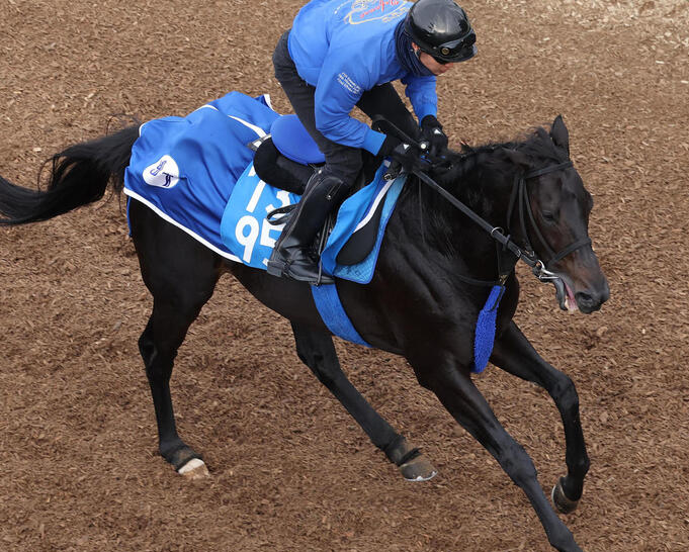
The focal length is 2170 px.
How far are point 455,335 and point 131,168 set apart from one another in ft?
8.05

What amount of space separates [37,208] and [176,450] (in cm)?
173

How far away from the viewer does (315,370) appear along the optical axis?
13429 millimetres

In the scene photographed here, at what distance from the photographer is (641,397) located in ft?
44.4

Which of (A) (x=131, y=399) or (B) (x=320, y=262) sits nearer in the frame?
(B) (x=320, y=262)

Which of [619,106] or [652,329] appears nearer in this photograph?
[652,329]

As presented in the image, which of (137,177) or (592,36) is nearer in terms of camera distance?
(137,177)

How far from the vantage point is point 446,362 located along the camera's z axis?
1094cm

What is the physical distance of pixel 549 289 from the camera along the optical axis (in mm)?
15347

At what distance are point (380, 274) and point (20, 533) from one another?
2691mm

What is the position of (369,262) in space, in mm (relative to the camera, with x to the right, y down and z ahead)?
(127, -69, 10931)

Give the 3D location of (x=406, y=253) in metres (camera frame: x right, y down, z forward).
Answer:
(0.31, -0.11, 10.84)

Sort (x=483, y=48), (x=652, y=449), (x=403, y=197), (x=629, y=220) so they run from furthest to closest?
(x=483, y=48) → (x=629, y=220) → (x=652, y=449) → (x=403, y=197)

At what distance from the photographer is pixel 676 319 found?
14610 mm

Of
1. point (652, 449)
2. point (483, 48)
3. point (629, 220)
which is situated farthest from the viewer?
point (483, 48)

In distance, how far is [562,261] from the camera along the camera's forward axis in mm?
9734

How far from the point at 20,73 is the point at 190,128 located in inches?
323

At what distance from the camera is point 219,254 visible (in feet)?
39.8

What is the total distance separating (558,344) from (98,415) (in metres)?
3.09

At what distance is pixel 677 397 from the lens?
1345 centimetres

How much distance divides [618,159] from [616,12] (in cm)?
394

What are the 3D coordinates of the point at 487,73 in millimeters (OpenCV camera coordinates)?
(1314, -1869, 20008)

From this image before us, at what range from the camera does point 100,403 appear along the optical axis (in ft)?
46.0
